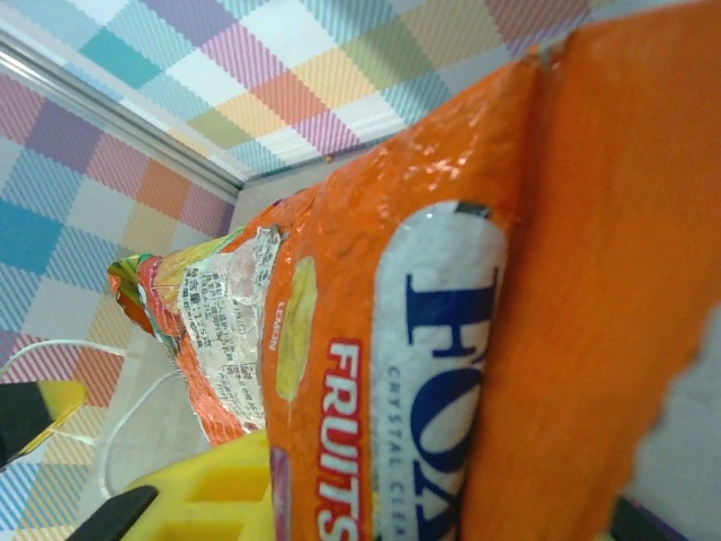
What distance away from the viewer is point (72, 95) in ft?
2.275

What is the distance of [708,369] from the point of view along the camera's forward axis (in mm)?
350

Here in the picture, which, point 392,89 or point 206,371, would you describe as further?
point 392,89

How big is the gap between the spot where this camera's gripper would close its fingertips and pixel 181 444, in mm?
375

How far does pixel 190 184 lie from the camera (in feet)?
2.853

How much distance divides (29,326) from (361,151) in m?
0.565

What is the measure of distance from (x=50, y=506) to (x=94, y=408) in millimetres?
144

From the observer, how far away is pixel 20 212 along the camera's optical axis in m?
0.645

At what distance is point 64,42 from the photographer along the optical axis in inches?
24.76

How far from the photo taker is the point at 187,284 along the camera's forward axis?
0.104 meters

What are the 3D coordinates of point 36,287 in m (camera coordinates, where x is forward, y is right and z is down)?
(0.654, -0.476, 0.024)

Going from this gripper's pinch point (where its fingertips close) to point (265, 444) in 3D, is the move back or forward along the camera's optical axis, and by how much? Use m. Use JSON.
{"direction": "back", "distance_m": 0.017}

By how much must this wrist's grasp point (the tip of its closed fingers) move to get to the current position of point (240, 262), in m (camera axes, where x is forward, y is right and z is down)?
(0.001, -0.026, -0.037)

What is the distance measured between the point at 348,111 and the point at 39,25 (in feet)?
1.454

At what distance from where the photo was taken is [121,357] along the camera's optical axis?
745 millimetres

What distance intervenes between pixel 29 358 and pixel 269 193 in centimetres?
45.8

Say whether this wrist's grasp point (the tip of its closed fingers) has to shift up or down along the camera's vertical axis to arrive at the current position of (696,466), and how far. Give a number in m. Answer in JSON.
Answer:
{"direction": "down", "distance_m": 0.113}

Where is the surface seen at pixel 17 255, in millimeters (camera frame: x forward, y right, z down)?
(639, -493, -24)

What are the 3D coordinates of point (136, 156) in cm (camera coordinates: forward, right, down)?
(78.8, -39.1, -20.8)

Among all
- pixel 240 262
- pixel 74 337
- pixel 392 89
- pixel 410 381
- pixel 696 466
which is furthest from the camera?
pixel 74 337

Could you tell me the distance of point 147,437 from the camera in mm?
396

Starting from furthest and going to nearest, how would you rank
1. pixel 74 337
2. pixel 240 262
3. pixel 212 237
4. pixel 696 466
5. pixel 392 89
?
pixel 212 237, pixel 74 337, pixel 392 89, pixel 696 466, pixel 240 262

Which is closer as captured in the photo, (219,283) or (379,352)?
(379,352)

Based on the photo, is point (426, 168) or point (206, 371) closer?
point (426, 168)

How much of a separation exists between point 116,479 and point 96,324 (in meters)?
0.419

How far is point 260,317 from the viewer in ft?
0.262

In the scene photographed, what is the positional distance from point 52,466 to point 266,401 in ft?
2.566
